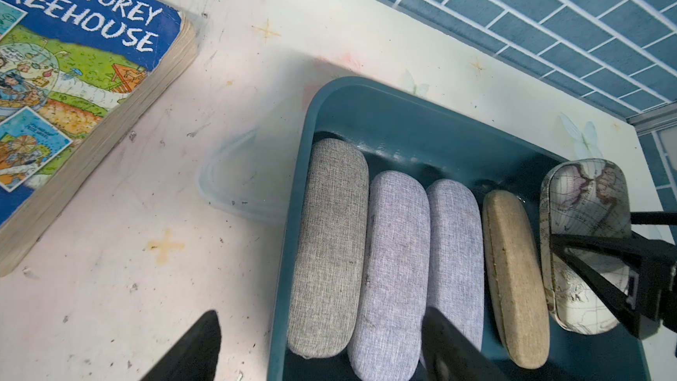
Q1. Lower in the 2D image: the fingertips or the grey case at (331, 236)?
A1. the fingertips

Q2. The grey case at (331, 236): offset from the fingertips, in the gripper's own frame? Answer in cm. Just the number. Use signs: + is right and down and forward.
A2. 0.8, 5.1, 9.3

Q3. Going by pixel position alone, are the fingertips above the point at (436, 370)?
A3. yes

